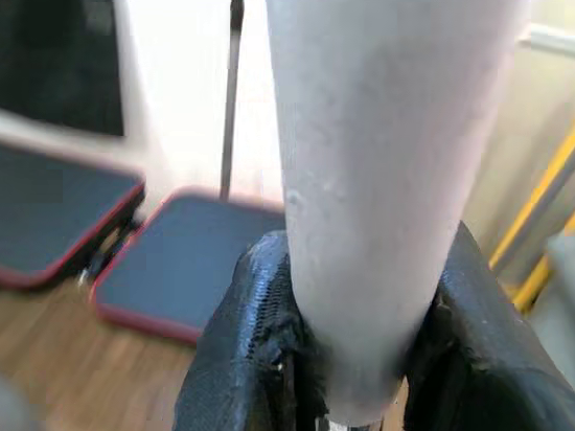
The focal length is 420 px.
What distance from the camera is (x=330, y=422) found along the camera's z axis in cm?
7.6

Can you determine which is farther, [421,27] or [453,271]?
[453,271]

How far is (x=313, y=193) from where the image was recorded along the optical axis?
5.6 centimetres

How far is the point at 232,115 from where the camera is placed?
84.3 cm

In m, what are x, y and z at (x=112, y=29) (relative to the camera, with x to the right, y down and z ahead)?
(-0.360, -0.381, 0.874)

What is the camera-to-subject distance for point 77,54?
36.13 inches

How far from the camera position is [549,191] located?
80.0 cm

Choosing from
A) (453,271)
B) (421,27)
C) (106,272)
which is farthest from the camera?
(106,272)

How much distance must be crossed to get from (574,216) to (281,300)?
949 millimetres

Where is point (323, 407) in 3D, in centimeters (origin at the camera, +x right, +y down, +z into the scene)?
(0.6, 3.3, 7.3)

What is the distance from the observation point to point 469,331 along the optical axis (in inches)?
2.34

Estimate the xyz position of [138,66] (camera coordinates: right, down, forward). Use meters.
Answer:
(-0.328, -0.328, 0.937)

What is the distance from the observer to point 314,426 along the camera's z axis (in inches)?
2.86

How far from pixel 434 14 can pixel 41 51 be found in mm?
1100

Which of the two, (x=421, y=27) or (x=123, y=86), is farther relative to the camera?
(x=123, y=86)

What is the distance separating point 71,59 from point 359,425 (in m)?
1.047

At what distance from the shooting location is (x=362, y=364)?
6.6 centimetres

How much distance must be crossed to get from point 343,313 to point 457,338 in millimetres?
17

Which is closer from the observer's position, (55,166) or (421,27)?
(421,27)

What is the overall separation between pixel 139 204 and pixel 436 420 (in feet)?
2.505

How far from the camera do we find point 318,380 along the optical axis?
2.79 inches

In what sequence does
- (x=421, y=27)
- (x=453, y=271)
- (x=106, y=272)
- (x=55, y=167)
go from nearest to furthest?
(x=421, y=27) → (x=453, y=271) → (x=106, y=272) → (x=55, y=167)

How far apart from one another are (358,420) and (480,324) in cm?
3.0
